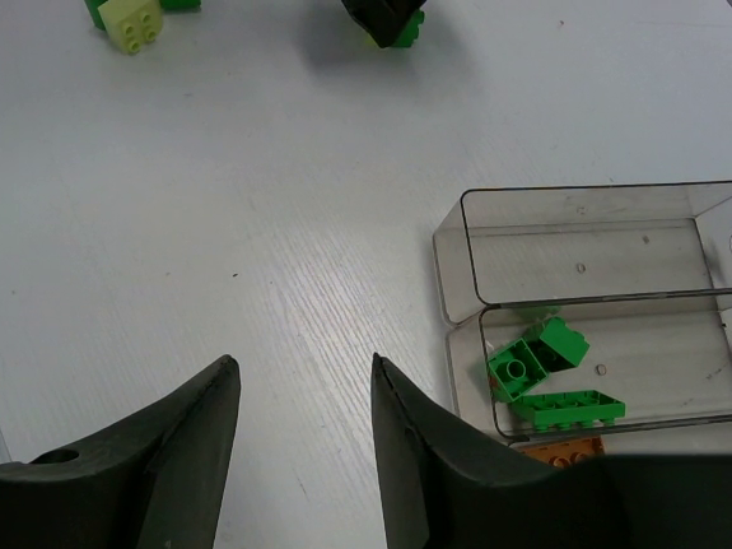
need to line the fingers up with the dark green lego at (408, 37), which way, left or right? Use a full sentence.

For alignment with the dark green lego at (408, 37), the direction of travel is right.

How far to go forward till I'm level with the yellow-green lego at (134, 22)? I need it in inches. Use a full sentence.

For the fingertips to be even with the yellow-green lego at (134, 22), the arm must advance 12 inches.

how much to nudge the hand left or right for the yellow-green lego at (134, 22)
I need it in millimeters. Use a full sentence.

I need to move sideways to line up with the yellow-green lego at (134, 22), and the move is 137 millimeters left.

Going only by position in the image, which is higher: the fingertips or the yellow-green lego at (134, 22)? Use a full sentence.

The yellow-green lego at (134, 22) is higher in the image.

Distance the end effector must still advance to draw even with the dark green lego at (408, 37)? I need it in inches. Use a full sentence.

Projected onto the approach axis, the distance from the fingertips to the dark green lego at (408, 37) comes to 14 inches.

